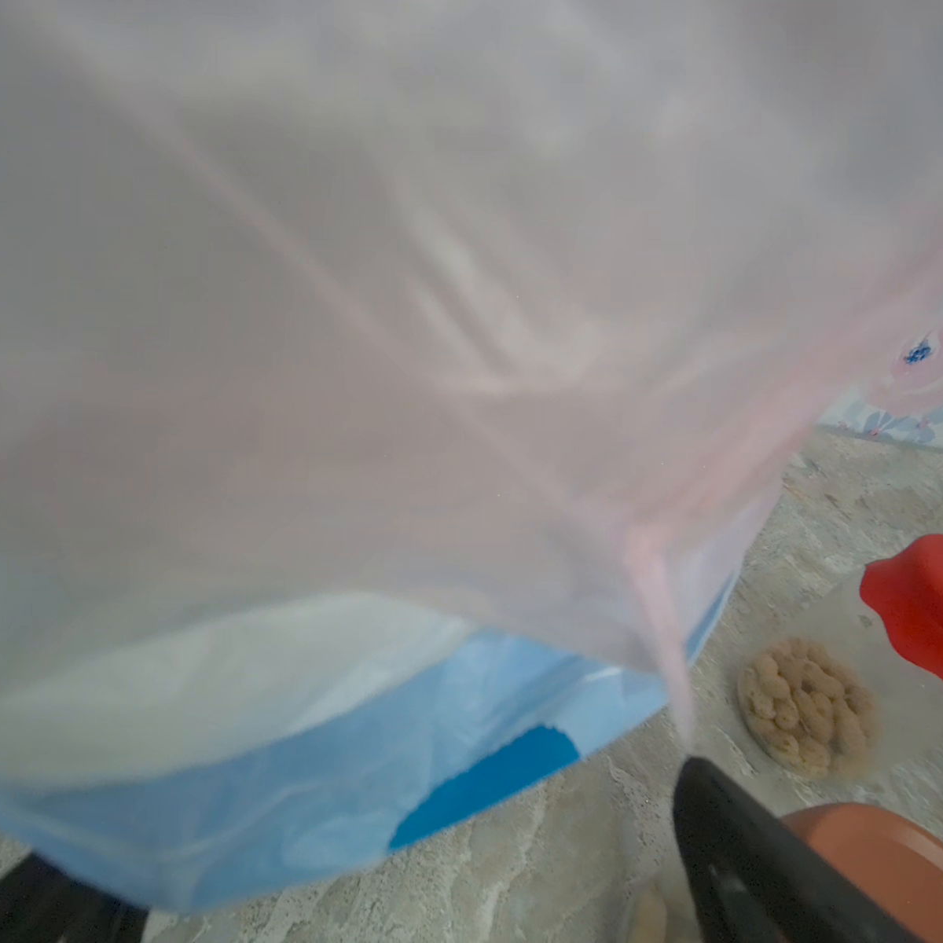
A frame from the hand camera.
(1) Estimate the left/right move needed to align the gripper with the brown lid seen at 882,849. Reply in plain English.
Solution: Estimate: 0.138 m right.
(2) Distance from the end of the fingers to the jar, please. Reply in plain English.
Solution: 0.251 m away.
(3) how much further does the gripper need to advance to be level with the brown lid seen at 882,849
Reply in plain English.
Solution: Around 0.032 m to go.
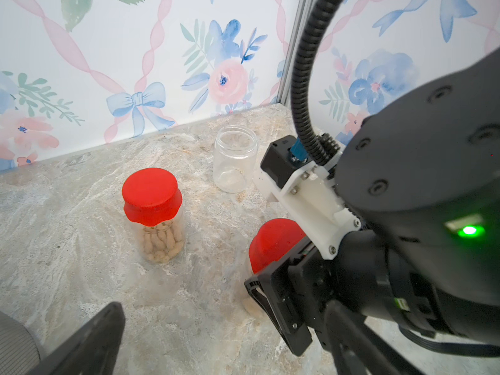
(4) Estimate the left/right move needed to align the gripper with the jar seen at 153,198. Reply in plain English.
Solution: Estimate: 0.082 m left.
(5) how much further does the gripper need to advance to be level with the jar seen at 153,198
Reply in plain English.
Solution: Around 0.147 m to go.
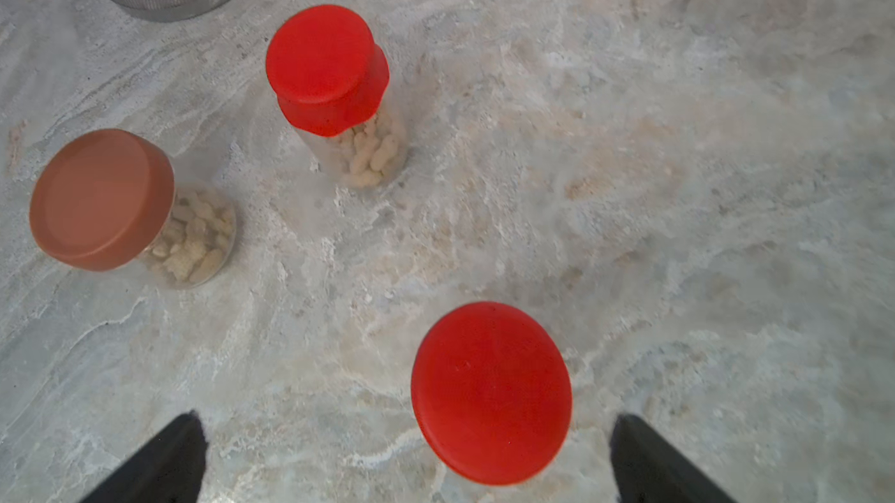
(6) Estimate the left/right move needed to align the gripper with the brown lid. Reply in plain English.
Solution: Estimate: 0.191 m left.
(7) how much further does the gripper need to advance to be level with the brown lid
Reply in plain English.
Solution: Around 0.169 m to go.
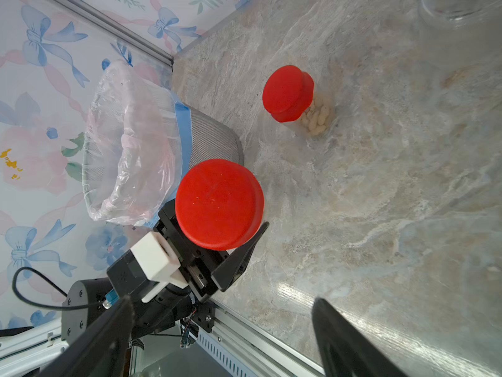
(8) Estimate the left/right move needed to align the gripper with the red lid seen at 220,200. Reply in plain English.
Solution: Estimate: 0.005 m left.
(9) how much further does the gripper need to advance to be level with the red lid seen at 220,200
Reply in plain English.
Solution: Around 0.071 m to go.
